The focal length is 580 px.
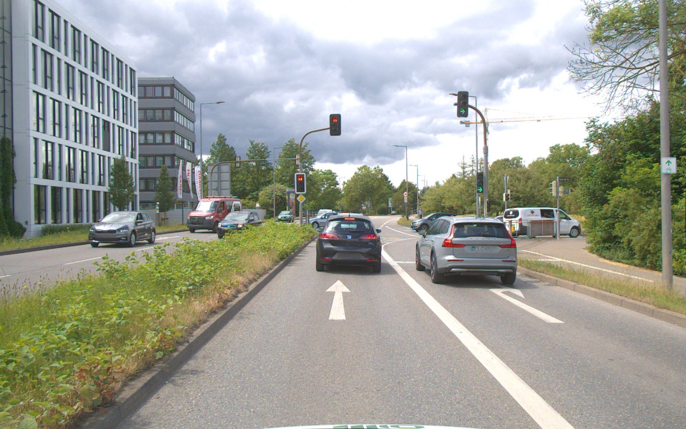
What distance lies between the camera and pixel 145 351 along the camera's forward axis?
5157mm

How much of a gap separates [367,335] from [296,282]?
5666 mm

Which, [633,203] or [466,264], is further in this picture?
[633,203]

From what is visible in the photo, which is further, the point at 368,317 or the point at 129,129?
the point at 129,129

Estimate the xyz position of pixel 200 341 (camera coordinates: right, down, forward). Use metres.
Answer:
(-1.65, 1.39, 6.46)

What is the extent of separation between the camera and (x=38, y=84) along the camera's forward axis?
45.9m

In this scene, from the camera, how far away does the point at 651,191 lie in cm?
1943

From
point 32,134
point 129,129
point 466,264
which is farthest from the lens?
point 129,129

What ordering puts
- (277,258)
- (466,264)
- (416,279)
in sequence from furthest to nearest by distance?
1. (277,258)
2. (416,279)
3. (466,264)

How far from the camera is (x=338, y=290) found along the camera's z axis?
1166 centimetres

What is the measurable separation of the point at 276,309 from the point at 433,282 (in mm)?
4956

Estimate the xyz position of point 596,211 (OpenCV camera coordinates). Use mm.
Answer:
(10310, 17, 24003)

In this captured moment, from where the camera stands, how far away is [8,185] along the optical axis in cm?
4321

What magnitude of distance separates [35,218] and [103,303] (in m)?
43.6

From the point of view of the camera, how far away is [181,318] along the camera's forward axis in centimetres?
683

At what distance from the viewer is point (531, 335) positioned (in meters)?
7.58

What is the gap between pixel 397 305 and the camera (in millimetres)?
9834

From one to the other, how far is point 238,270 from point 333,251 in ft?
11.5

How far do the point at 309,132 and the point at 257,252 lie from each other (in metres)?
18.1

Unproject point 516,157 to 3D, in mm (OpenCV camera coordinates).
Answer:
(18009, -5443, 61764)

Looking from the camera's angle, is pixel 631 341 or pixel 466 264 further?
pixel 466 264

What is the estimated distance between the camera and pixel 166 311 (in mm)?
6994

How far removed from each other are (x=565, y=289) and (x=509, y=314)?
3625 mm
